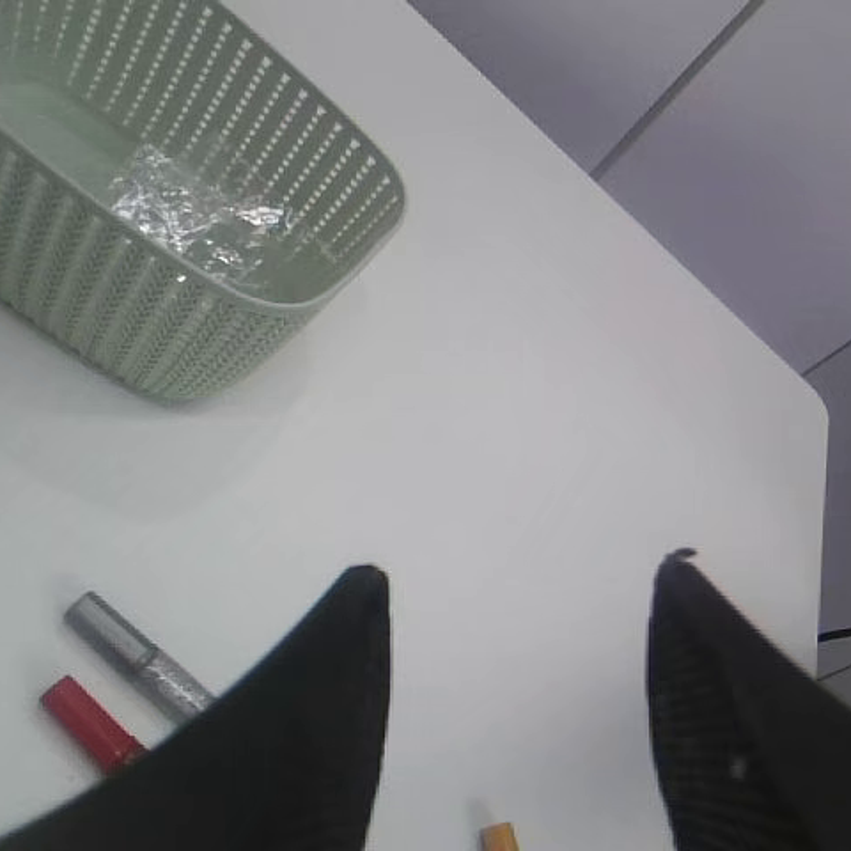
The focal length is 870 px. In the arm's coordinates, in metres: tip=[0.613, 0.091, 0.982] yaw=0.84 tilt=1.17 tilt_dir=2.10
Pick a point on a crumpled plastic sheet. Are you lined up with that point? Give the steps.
Crumpled plastic sheet: pixel (204, 222)
Spot straight below the gripper: below the image
Offset right in the image ≈ -0.028 m
Offset up in the image ≈ 0.281 m
Image right, in the arm's axes = (cos(yaw), sin(yaw)) = (cos(0.84), sin(0.84)) = (0.667, 0.745)
Image up, in the arm's axes = (-sin(yaw), cos(yaw)) = (-0.745, 0.667)
Move = offset right × image right + offset up × image up = -0.028 × (0.667, 0.745) + 0.281 × (-0.745, 0.667) = (-0.228, 0.167) m
Target = tip + move = (0.613, 0.091) + (-0.228, 0.167) = (0.385, 0.258) m
Length of the move = √((-0.228)² + 0.167²) = 0.283 m
Lined up (within 0.02 m)? 0.283 ≥ 0.02, so no
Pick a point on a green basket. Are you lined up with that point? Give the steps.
Green basket: pixel (240, 337)
Spot straight below the gripper: below the image
Offset right in the image ≈ -0.008 m
Offset up in the image ≈ 0.180 m
Image right, in the arm's axes = (cos(yaw), sin(yaw)) = (cos(0.84), sin(0.84)) = (0.667, 0.745)
Image up, in the arm's axes = (-sin(yaw), cos(yaw)) = (-0.745, 0.667)
Move = offset right × image right + offset up × image up = -0.008 × (0.667, 0.745) + 0.180 × (-0.745, 0.667) = (-0.139, 0.114) m
Target = tip + move = (0.613, 0.091) + (-0.139, 0.114) = (0.474, 0.205) m
Length of the move = √((-0.139)² + 0.114²) = 0.180 m
Lined up (within 0.02 m)? 0.180 ≥ 0.02, so no
